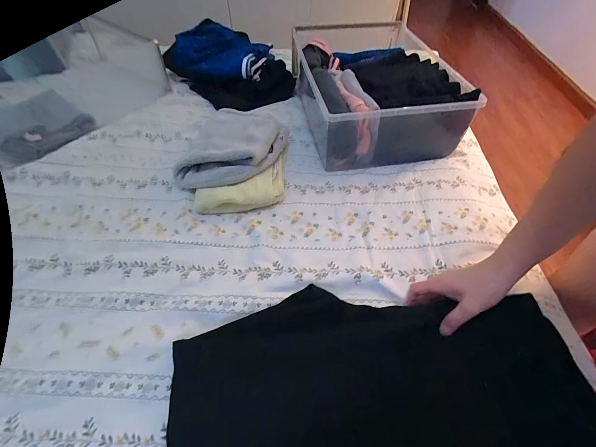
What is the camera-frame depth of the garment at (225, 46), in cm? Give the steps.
Edge pixels: (174, 39), (259, 73)
True span parallel to the image plane ≈ 27.4 cm
Span in pixels = √((259 - 174)² + (73 - 39)²) = 92 px
Focal length ≈ 290 px
Distance from the camera = focal length · true span / span in pixels = 290 · 27.4 / 92 = 86.4 cm
